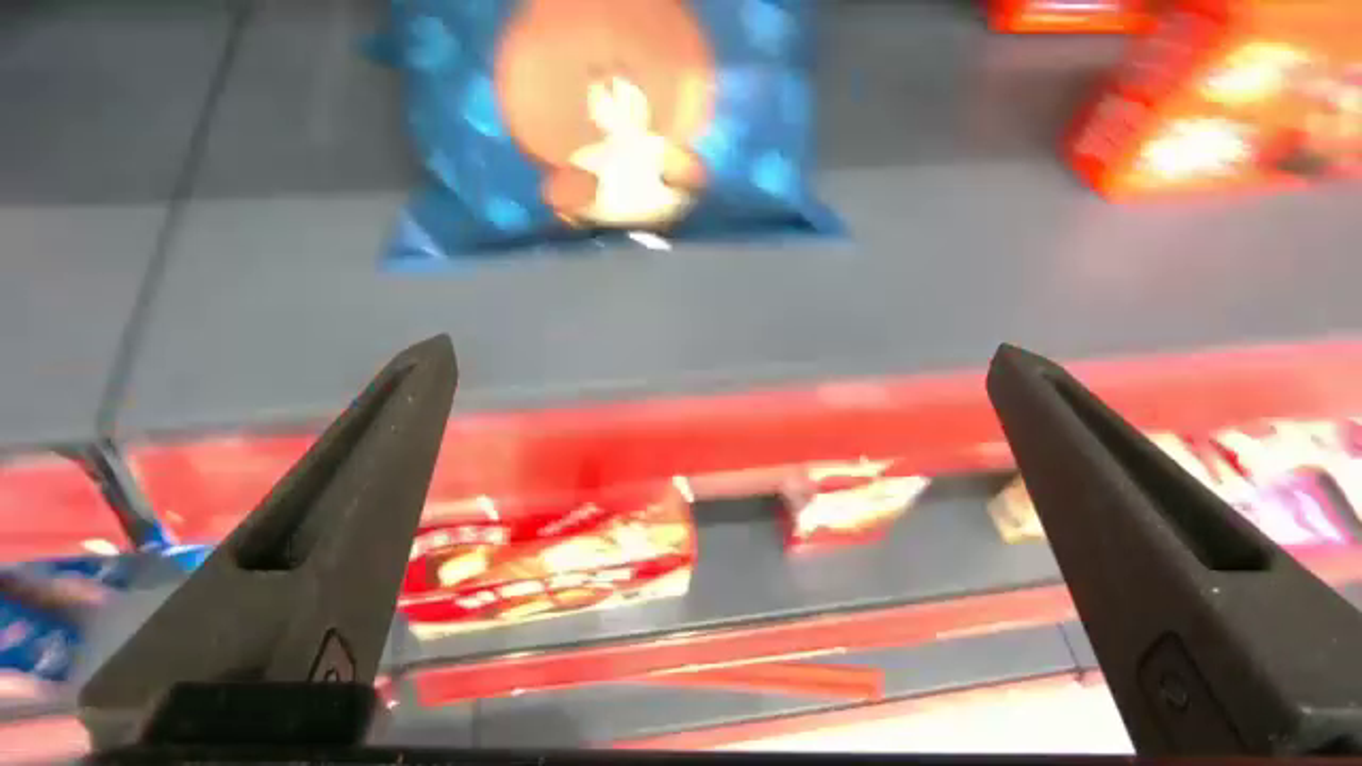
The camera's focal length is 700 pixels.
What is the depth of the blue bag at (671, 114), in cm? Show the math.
True span ≈ 18.2 cm
Opposite edges: (411, 133), (812, 105)
Span in pixels = √((812 - 411)² + (133 - 105)²) = 402 px
Distance = focal length × true span / span in pixels = 700 × 18.2 / 402 = 31.7 cm
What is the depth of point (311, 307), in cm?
29.1
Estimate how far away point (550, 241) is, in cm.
31.7
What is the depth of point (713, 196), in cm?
32.5
